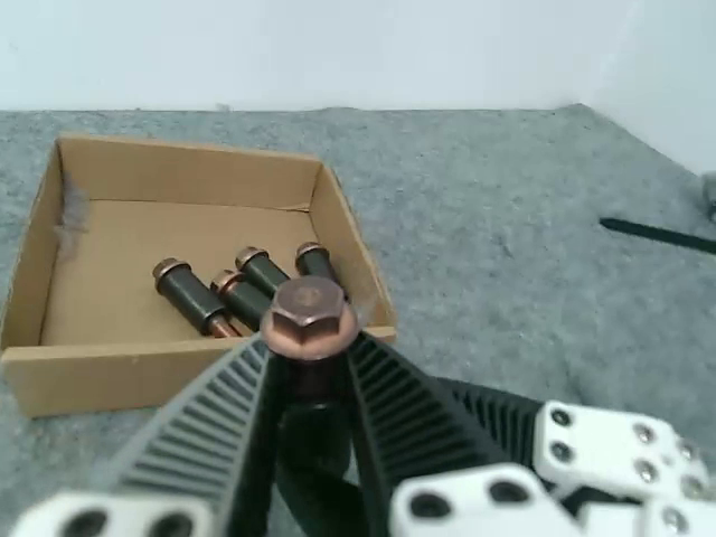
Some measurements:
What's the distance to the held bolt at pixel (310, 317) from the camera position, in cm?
11.3 centimetres
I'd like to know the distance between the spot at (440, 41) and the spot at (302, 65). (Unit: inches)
6.9 inches
